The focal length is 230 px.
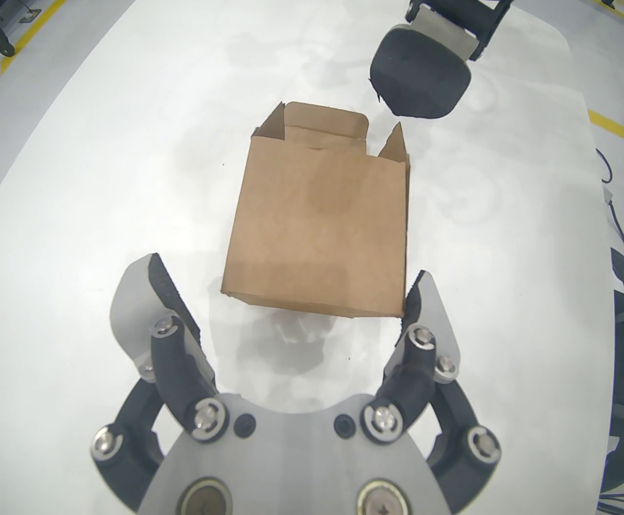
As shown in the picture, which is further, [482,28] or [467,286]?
[467,286]

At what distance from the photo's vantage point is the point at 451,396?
0.240 feet

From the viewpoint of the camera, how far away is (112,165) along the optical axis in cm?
19.1

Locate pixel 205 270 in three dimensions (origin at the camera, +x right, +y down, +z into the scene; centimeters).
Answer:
(-7.1, 0.7, 17.7)

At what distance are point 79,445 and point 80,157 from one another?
0.226 metres

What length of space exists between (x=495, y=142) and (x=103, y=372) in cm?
40.4

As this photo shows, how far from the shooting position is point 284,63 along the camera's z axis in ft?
0.753

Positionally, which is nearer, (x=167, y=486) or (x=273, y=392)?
(x=167, y=486)

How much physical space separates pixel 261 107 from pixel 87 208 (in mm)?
174

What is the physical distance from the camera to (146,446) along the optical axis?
0.065 metres

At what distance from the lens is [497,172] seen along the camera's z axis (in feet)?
0.725

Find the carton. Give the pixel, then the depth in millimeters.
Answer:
(317, 219), 98 millimeters

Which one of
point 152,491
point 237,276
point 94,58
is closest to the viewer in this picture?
point 152,491

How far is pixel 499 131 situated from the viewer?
234 millimetres

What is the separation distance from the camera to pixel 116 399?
0.151 metres

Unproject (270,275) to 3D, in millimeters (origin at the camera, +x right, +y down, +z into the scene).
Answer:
(-11, 5, 92)

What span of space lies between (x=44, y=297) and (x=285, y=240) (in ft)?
0.662

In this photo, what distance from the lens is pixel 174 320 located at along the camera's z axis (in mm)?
81
